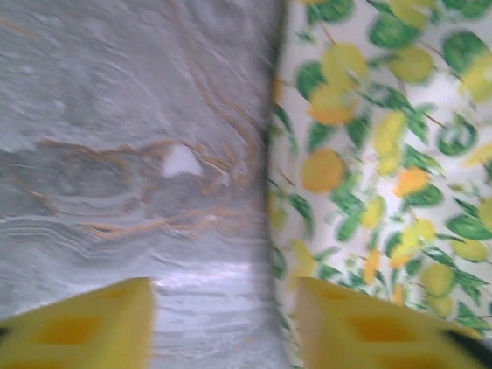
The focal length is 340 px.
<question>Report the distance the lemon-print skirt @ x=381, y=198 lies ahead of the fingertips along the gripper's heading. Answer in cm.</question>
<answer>The lemon-print skirt @ x=381, y=198: 9.3 centimetres.</answer>
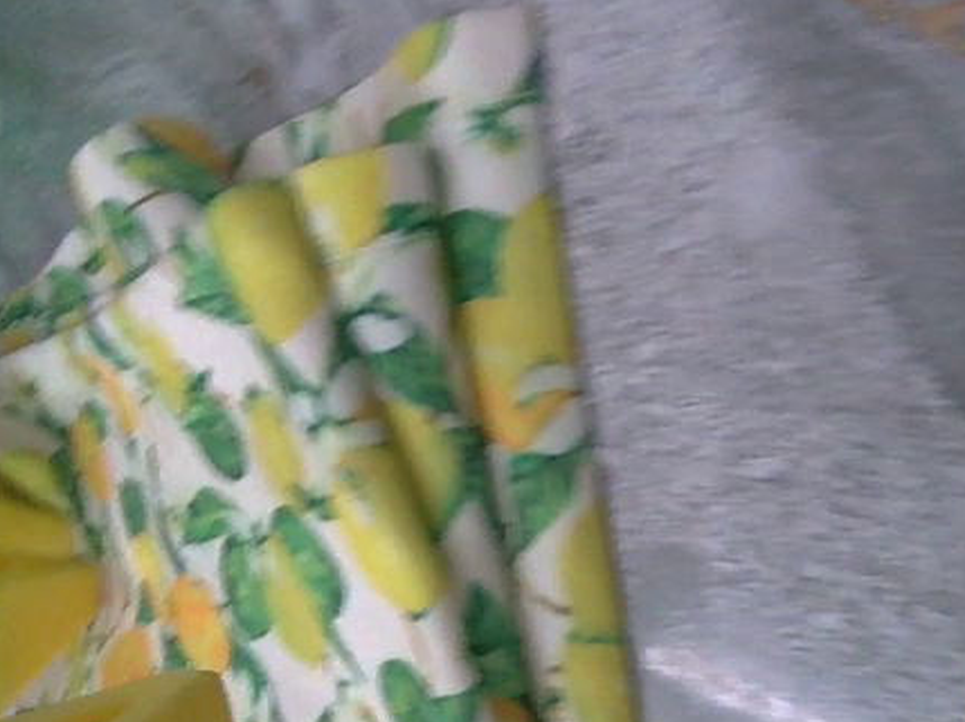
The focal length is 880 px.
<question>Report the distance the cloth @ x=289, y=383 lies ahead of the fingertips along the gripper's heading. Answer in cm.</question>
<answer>The cloth @ x=289, y=383: 5.0 centimetres.</answer>
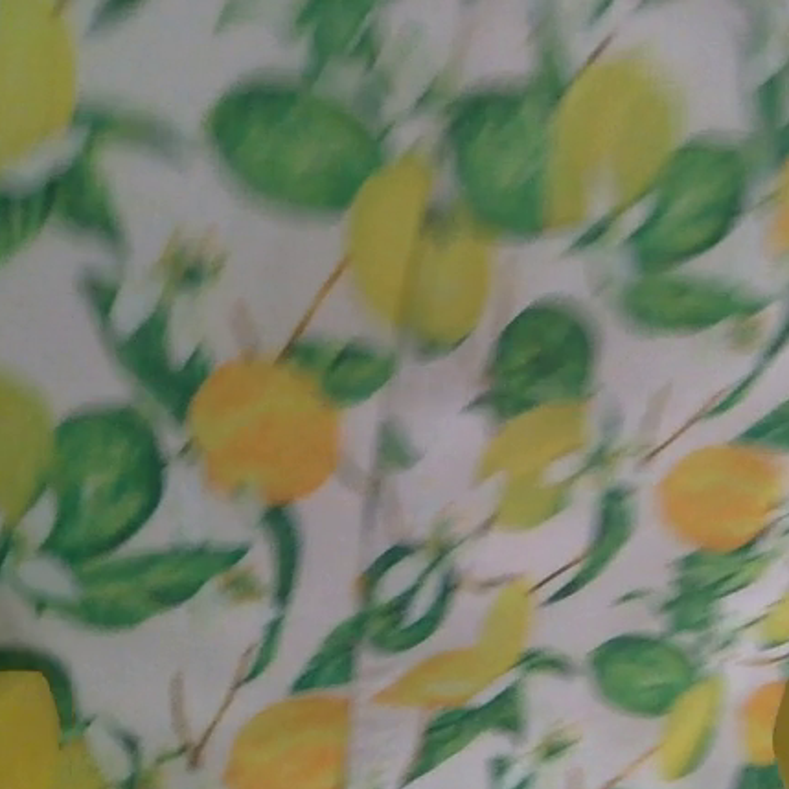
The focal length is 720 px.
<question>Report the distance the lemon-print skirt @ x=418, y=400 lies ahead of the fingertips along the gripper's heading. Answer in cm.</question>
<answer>The lemon-print skirt @ x=418, y=400: 4.2 centimetres.</answer>
